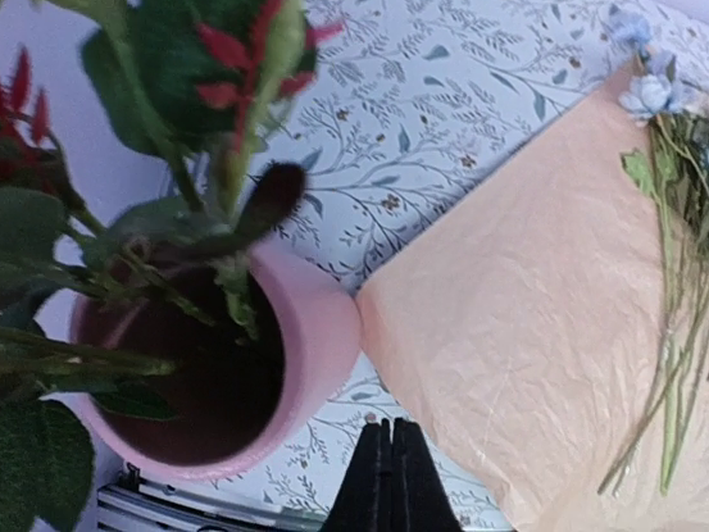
**Which direction, left or right, do you sweep the dark green leaf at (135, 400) to get it farther from the gripper, as the camera sees it?**
left

**Suppose the image were accidentally flipped top-to-bottom. On which side of centre would the dark green leaf then be, right or left?**
left

